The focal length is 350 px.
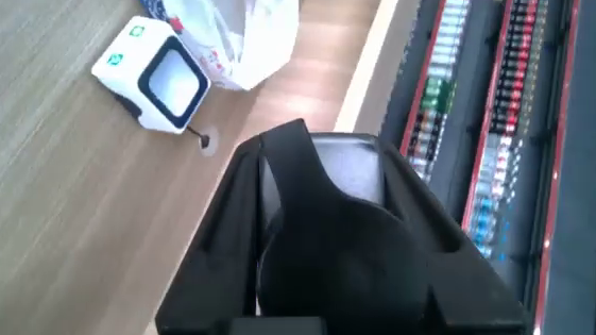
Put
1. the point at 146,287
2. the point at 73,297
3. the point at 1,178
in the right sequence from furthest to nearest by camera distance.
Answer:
the point at 146,287
the point at 73,297
the point at 1,178

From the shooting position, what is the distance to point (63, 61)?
1.134 feet

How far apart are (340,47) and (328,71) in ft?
0.230

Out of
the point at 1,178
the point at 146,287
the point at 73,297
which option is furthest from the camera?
the point at 146,287

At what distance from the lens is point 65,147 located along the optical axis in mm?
370

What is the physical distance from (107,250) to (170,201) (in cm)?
12.1

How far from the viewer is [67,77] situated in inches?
13.93

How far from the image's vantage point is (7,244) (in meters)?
0.340

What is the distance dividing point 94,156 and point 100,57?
4.56 inches

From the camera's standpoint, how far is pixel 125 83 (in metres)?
0.372

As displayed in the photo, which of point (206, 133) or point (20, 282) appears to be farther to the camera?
point (206, 133)

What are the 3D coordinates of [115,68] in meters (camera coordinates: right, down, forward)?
(-0.200, -0.108, 0.369)

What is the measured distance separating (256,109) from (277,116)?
51mm

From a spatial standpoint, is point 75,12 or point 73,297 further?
point 73,297

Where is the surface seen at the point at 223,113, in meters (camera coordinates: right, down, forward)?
(-0.136, -0.099, 0.626)

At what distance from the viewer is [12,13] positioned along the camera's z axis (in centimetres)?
29.6

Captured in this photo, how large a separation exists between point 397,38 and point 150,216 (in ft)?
1.672

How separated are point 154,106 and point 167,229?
9.38 inches

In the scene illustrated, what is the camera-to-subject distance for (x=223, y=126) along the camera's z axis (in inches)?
24.97

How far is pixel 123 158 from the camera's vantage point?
448 mm

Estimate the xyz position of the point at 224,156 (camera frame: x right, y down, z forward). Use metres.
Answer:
(-0.140, -0.020, 0.656)

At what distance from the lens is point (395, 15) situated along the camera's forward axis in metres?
0.562

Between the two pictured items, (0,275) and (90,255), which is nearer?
(0,275)
